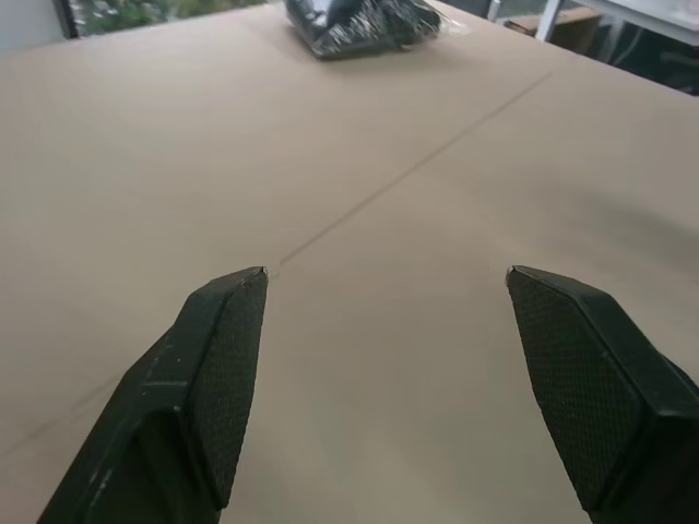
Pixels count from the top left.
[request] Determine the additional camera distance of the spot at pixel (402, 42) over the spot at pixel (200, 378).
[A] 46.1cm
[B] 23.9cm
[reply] [A] 46.1cm
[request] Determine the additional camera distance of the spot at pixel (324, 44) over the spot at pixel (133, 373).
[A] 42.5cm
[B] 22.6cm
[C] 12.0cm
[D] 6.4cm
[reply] [A] 42.5cm
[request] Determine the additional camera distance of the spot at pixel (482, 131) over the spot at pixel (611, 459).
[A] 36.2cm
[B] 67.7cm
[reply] [A] 36.2cm
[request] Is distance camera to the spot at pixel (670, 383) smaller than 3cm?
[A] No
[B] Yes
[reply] [A] No
